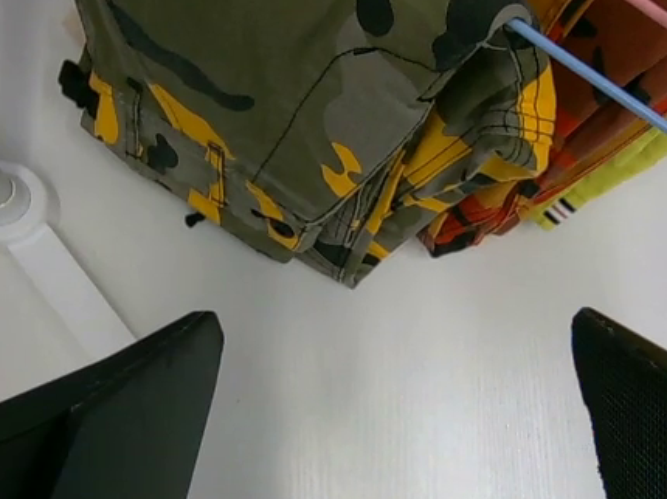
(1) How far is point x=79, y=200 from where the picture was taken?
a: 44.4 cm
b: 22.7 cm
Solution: a
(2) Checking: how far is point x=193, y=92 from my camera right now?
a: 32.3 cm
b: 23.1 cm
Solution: a
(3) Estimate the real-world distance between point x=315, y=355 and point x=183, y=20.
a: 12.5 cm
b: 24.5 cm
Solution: b
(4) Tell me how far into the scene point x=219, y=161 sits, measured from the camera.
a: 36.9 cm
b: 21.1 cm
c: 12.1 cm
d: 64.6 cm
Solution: a
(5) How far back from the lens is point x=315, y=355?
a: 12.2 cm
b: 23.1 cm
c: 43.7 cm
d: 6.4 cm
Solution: c
